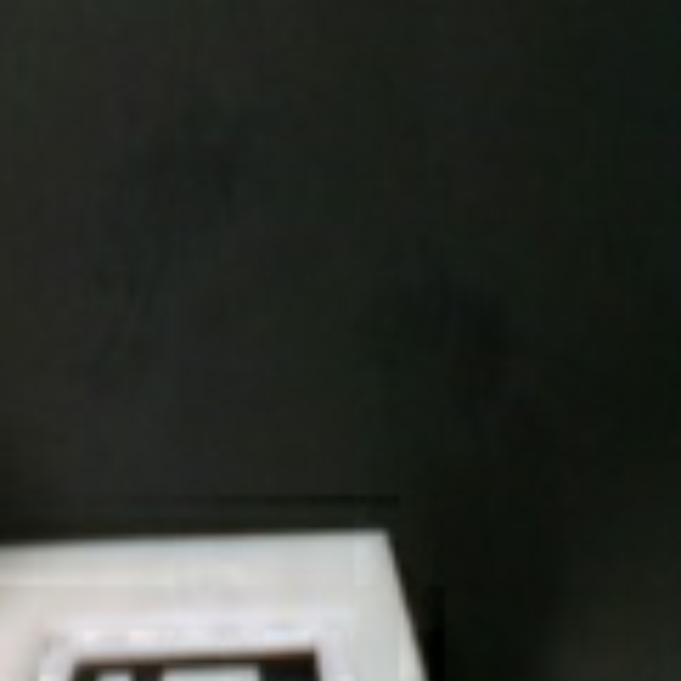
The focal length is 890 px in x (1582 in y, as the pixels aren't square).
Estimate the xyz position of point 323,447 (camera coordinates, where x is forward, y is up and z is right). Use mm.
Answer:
(90, -6, -2)

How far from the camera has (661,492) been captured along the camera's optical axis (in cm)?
9.4

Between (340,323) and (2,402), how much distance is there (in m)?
0.03

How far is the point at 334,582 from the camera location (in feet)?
0.28

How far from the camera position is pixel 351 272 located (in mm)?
88

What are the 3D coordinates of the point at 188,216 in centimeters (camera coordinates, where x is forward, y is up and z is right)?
(8.6, 0.7, -1.5)

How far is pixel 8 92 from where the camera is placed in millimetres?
83

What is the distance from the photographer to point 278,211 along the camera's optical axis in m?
0.09

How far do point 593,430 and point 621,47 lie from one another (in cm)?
2.1

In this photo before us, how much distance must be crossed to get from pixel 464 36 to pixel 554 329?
0.02m

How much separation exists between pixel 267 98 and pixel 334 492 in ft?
0.08

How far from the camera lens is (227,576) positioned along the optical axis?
0.283 feet

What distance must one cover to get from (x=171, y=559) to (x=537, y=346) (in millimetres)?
39

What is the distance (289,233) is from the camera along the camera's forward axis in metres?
0.09

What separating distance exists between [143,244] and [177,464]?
1.3 centimetres

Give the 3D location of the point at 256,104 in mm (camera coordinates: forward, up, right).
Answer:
(85, 13, -8)

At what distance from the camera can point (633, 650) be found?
0.10m

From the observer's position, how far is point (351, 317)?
89 mm
